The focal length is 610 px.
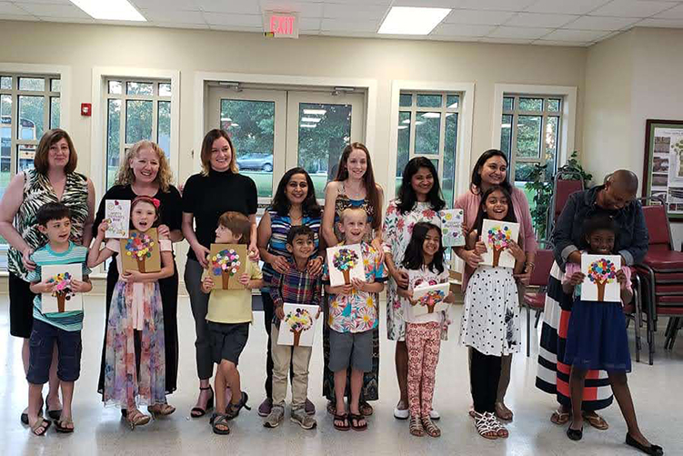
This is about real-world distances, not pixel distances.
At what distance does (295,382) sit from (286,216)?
87 centimetres

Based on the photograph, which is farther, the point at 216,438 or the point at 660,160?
the point at 660,160

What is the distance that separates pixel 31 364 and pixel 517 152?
556 cm

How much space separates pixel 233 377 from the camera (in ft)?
10.1

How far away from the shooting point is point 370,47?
21.5 feet

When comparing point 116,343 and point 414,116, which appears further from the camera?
point 414,116

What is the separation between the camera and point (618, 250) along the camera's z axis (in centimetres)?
310

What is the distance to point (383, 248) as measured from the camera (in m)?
3.16

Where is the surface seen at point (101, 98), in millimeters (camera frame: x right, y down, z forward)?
(-2531, -1361, 6414)

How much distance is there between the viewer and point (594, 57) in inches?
258

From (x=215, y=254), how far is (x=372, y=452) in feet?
3.97

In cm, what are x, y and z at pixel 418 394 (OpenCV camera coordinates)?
(40, 86, 313)

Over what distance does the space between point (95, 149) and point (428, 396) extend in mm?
4770

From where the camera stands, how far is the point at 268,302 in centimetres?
325

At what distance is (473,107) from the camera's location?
6648 millimetres

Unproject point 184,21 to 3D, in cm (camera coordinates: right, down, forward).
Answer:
(-157, -206, 607)

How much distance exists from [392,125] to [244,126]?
1641mm

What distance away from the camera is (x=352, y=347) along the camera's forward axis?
310 cm

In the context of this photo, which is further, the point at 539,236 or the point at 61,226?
the point at 539,236

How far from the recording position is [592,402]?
325 cm

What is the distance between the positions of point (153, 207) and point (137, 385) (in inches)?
35.2
